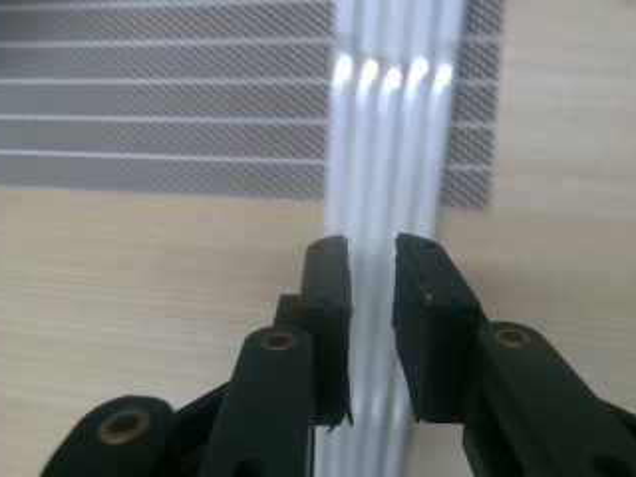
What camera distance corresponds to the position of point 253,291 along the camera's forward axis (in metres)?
0.148

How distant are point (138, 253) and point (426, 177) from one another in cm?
10.3

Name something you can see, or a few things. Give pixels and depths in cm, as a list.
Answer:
- white chopstick (384, 150): 12.9 cm

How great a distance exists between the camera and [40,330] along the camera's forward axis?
167 mm

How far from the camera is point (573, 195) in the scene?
12.6cm

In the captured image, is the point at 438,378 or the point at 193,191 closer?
the point at 438,378

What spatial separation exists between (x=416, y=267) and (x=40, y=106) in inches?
5.98

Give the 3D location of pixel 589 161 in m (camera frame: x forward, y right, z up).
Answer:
(0.124, 0.080, 0.023)

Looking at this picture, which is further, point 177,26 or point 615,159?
point 177,26

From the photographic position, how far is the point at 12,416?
0.172 m

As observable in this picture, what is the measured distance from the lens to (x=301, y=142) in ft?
0.464

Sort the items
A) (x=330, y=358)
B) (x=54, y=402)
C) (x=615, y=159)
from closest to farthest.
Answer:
(x=330, y=358) < (x=615, y=159) < (x=54, y=402)

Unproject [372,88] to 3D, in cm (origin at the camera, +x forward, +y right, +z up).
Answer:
(12.8, 1.6, 4.5)

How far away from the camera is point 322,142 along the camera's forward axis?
0.140m

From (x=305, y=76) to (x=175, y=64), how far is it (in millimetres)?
46

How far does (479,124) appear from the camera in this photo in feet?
0.424

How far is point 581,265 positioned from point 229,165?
0.379 ft

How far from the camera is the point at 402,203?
12.9cm
